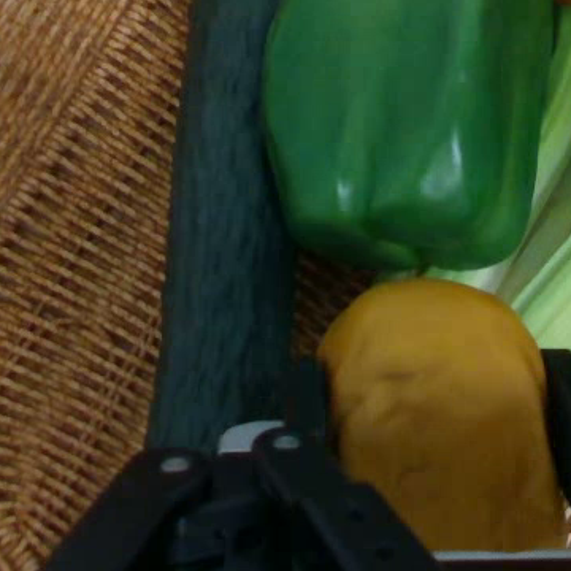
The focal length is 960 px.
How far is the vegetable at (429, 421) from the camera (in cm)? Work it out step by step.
Real span ~ 3.8 cm
Endpoints: (339, 435), (544, 404)
Apparent span = sqrt((544 - 339)**2 + (435 - 404)**2) = 207 px
Depth = focal length * real span / apparent span = 960 * 3.8 / 207 = 17.6 cm
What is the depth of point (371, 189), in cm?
22.2
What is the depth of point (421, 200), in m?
0.22
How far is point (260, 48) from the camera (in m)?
0.25
